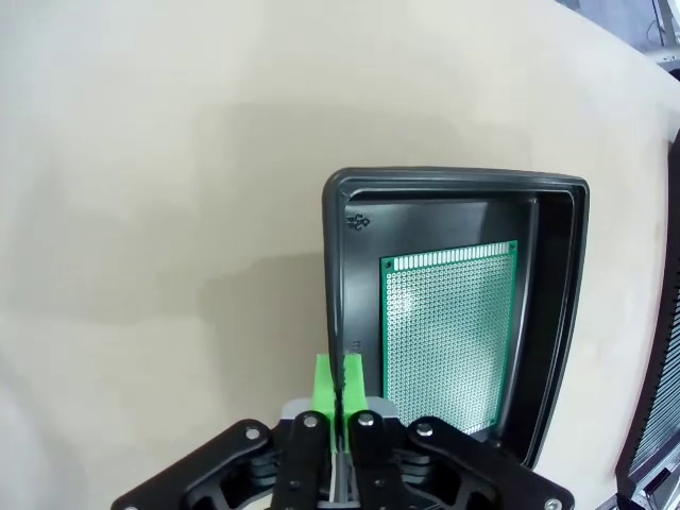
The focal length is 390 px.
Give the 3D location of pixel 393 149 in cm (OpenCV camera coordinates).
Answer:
(2.8, -5.9, 19.8)

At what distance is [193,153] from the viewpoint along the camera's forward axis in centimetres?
16.8

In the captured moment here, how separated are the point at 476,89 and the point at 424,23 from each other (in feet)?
0.17

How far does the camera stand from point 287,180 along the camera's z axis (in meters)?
0.18

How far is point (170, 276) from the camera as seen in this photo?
0.572ft

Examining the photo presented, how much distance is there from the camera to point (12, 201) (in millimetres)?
140

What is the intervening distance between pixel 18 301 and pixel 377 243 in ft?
0.61

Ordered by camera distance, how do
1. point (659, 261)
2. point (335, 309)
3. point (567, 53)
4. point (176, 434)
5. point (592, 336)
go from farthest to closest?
point (659, 261) > point (592, 336) > point (567, 53) > point (176, 434) > point (335, 309)

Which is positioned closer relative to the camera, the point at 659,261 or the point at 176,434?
the point at 176,434

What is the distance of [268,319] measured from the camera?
7.59 inches

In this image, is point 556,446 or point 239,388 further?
point 556,446

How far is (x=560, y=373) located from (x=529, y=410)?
0.03 m

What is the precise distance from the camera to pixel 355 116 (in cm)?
18.9

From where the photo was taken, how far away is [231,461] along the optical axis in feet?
0.28

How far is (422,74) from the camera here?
19.6 centimetres

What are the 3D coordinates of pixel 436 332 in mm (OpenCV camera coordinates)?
(44, 33, 169)

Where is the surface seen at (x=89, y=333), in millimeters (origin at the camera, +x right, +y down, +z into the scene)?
(-128, 37, 165)

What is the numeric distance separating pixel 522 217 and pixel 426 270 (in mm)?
57

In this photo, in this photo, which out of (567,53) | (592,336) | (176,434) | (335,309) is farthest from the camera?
(592,336)

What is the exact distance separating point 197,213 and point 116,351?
8.4 centimetres

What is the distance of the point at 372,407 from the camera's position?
0.382 ft

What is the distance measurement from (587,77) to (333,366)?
0.29m
